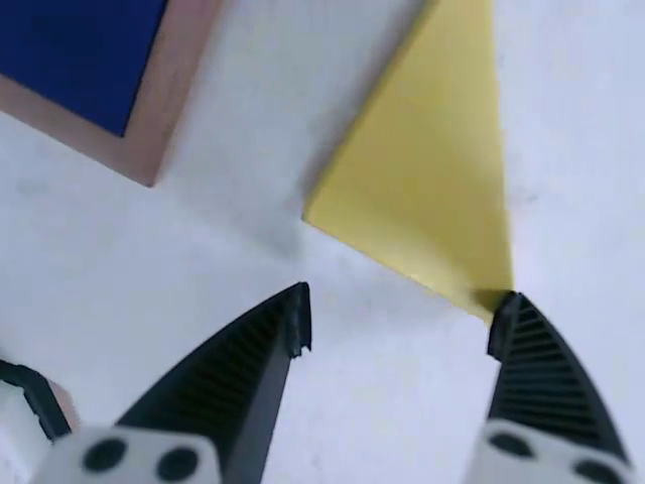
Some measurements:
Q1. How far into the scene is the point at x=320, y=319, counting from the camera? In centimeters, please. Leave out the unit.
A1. 14.0

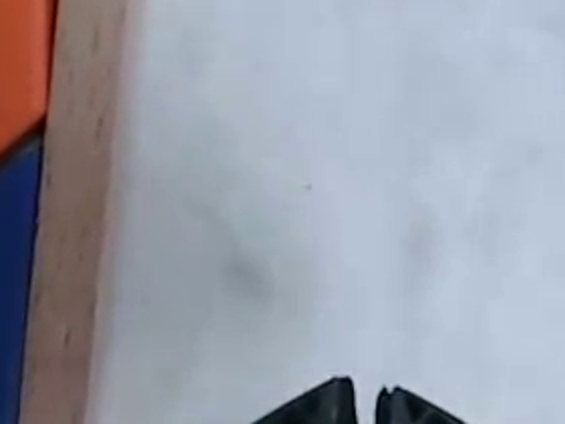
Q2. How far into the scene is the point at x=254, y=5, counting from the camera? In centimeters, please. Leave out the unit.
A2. 14.5

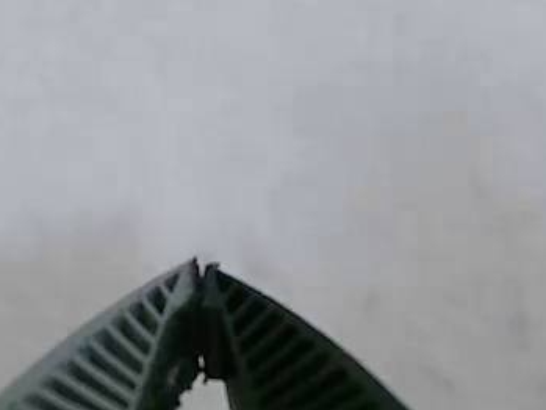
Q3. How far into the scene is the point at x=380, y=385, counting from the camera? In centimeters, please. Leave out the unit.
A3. 9.4

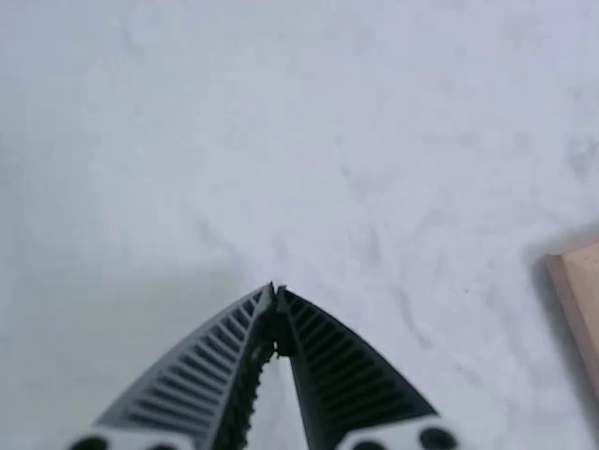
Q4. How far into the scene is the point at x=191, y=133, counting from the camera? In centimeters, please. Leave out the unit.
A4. 13.7

